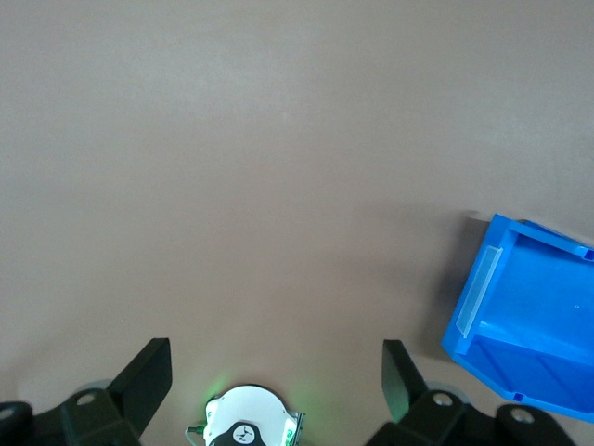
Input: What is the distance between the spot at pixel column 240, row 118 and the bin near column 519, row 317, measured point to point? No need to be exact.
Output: Around 59 centimeters.
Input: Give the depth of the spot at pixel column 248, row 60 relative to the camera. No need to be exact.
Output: 58 centimeters, roughly.
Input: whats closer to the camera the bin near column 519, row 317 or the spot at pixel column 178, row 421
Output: The bin near column 519, row 317 is nearer.
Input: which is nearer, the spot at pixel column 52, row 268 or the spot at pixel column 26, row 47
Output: The spot at pixel column 26, row 47 sits closer.
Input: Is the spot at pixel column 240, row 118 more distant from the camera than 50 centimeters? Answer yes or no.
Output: yes
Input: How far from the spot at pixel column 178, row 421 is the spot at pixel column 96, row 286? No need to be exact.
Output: Around 34 centimeters, point to point.
